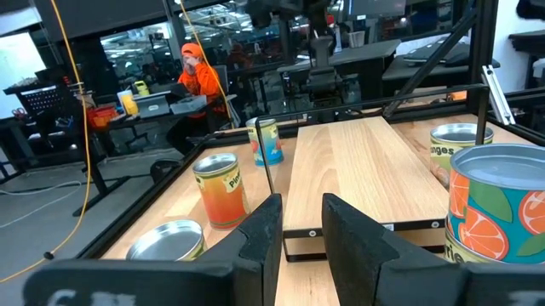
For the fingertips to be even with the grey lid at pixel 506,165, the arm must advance 7 centimetres.
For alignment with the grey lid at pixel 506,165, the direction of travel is right.
